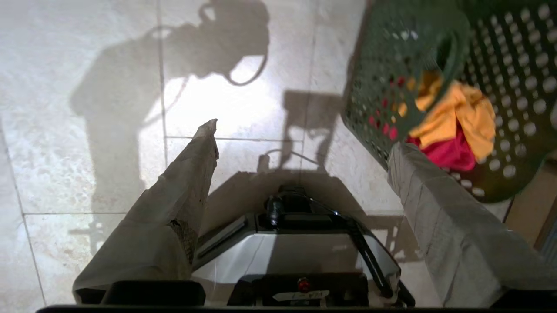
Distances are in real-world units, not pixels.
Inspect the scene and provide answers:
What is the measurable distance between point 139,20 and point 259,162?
0.429 m

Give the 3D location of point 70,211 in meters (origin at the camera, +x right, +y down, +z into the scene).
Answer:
(-0.524, 0.131, 0.714)

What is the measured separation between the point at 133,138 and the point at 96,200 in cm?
19.4

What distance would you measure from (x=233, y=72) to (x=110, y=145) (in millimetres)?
348

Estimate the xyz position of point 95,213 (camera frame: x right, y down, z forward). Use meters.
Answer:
(-0.471, 0.140, 0.730)

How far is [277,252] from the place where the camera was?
548 mm

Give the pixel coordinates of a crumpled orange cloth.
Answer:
(461, 112)

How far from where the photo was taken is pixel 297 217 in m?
0.576

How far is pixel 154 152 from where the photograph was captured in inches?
27.91

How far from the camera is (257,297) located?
56.8 centimetres

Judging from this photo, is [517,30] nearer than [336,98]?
Yes

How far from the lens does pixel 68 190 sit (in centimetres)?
69.7

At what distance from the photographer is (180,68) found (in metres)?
0.663

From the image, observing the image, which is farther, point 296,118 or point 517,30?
point 296,118

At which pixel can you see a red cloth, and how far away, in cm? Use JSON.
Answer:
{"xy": [448, 154], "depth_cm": 56.7}

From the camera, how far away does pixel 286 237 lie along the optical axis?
1.776 ft

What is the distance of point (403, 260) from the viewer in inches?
37.22

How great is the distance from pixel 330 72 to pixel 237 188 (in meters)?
0.394
